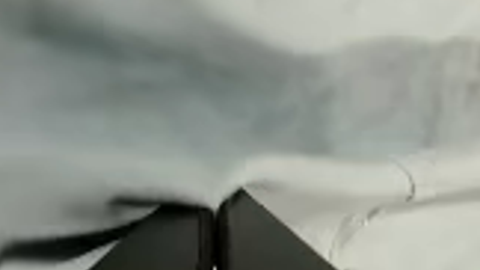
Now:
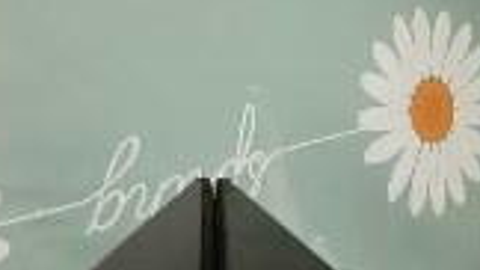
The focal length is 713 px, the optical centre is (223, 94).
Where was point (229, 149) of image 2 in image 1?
out of view
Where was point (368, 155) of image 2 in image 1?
out of view
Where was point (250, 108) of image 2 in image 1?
out of view
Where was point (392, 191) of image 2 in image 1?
out of view
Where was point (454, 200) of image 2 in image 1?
out of view
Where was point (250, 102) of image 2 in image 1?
out of view
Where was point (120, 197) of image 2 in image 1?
out of view
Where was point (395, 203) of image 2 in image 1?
out of view
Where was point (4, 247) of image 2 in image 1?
out of view
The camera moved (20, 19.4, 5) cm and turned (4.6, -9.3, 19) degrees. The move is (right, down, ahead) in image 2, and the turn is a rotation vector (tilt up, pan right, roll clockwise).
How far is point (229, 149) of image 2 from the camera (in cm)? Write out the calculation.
Match in image 1: out of view, so can't triangulate
Estimated depth ≈ 34.0 cm
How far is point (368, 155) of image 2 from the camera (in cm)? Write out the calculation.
Match in image 1: out of view, so can't triangulate
Estimated depth ≈ 39.0 cm
